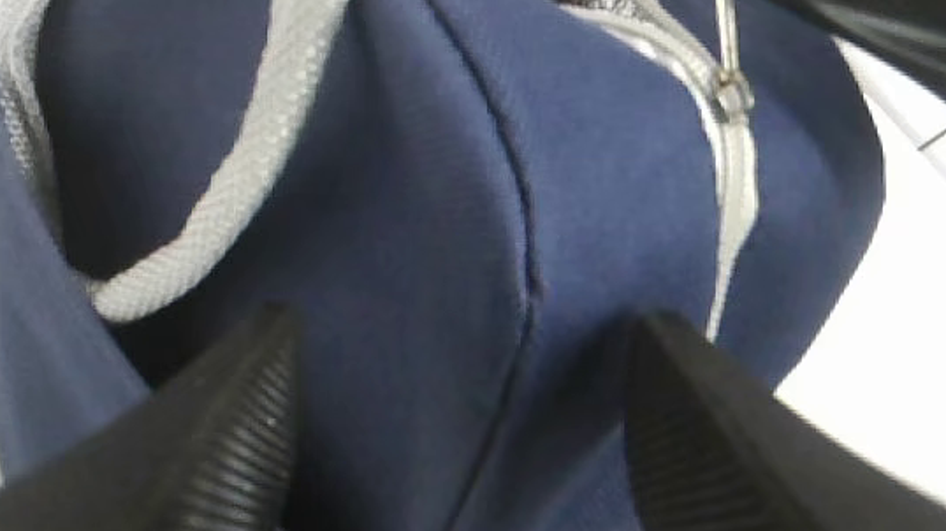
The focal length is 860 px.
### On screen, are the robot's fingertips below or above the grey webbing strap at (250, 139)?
below

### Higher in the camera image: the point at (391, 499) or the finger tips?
the finger tips

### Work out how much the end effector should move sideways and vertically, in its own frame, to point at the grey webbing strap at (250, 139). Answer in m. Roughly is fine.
0.03 m left, 0.03 m up

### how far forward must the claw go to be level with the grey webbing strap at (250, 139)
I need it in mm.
26 mm

